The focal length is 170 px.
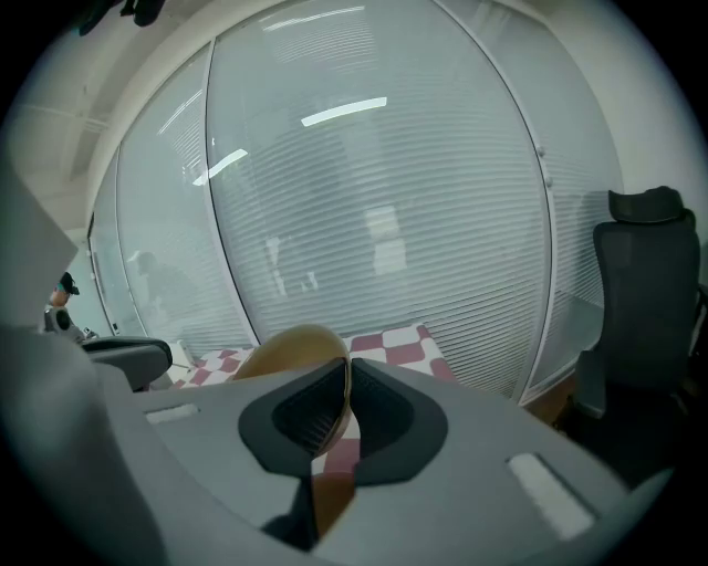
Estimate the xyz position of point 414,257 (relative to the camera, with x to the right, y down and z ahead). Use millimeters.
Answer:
(156, -60, 419)

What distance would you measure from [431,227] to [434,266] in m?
0.10

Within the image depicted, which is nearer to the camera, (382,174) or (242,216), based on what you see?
(382,174)

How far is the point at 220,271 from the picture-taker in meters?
0.48

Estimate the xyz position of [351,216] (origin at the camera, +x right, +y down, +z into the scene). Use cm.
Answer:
(-0.8, -16.2, 40.8)

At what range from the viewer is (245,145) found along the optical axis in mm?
370

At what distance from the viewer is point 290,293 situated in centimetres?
47.9

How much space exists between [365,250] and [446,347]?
0.40 metres

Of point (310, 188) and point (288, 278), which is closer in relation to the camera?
point (310, 188)

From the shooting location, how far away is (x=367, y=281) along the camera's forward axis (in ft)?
1.47

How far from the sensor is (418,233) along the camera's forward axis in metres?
0.40

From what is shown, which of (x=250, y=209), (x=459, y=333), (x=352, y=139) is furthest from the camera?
(x=459, y=333)

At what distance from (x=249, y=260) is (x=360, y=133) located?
47.8 centimetres

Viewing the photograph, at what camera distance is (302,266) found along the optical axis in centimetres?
45.5

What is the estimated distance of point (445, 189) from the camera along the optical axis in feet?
1.20

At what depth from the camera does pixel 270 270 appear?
46.7 cm

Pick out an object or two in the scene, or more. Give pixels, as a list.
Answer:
- glass (342, 112)

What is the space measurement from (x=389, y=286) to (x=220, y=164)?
661mm
